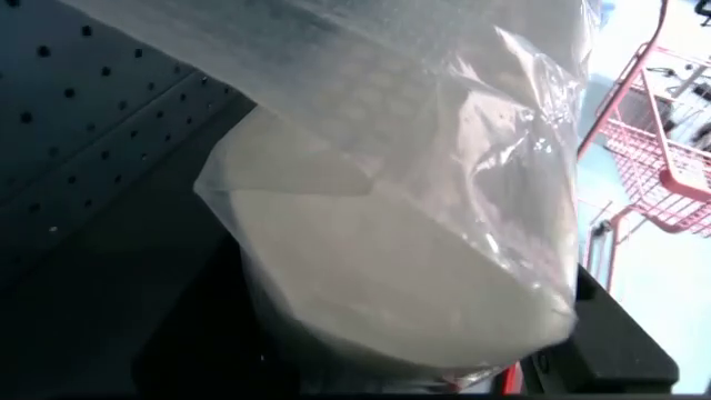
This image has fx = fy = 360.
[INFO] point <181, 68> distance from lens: 275 millimeters
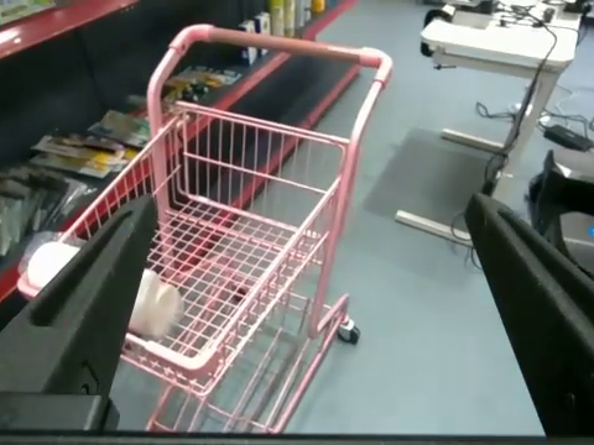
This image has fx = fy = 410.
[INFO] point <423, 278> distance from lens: 1452 millimeters
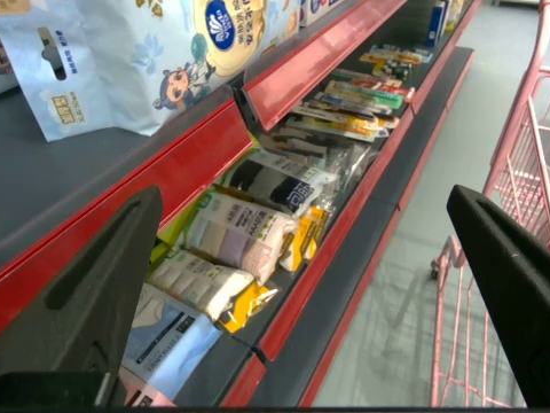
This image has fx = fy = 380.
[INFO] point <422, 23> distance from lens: 1387 millimeters
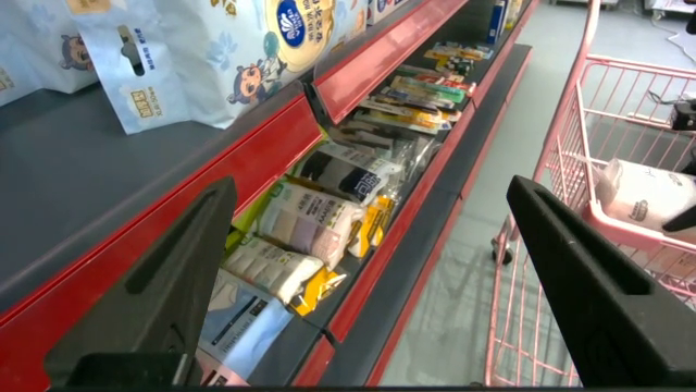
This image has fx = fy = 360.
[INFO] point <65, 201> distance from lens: 191 millimeters
